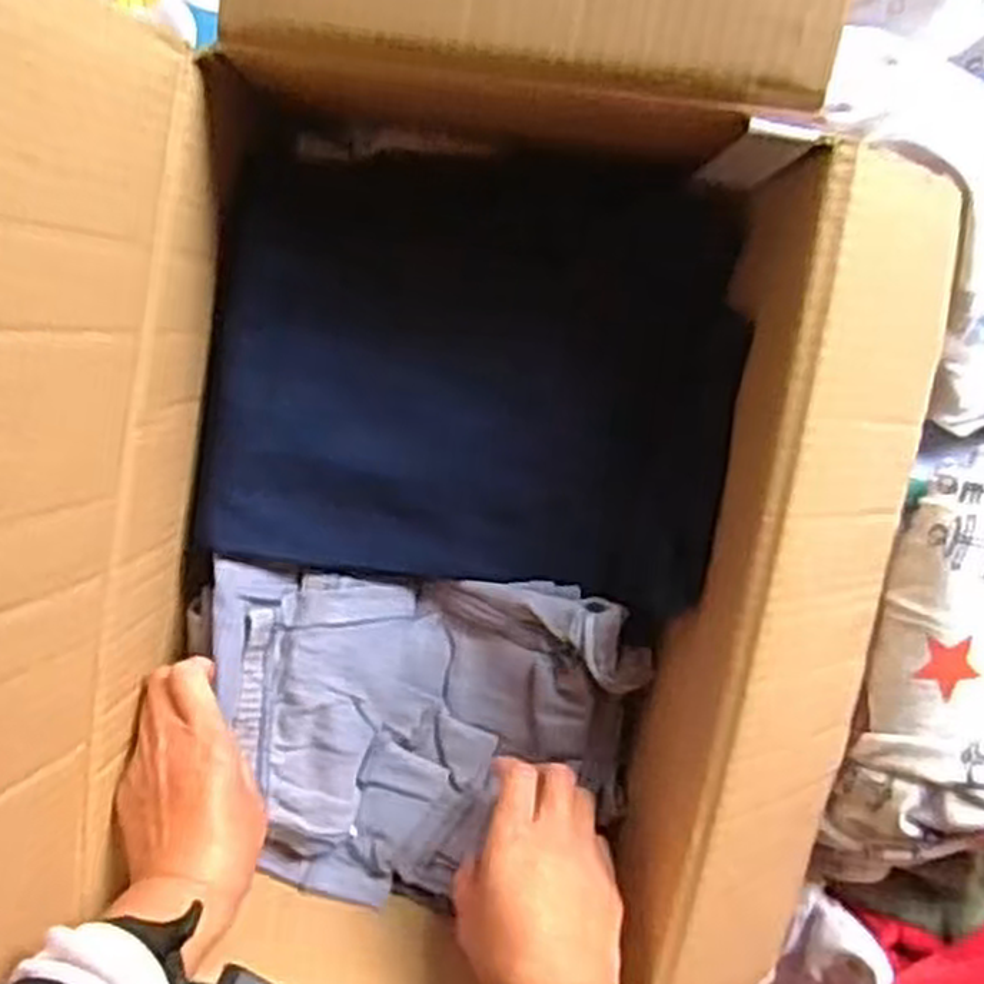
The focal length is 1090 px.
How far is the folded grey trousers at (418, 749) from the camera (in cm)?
62.4
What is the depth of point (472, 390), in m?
0.58
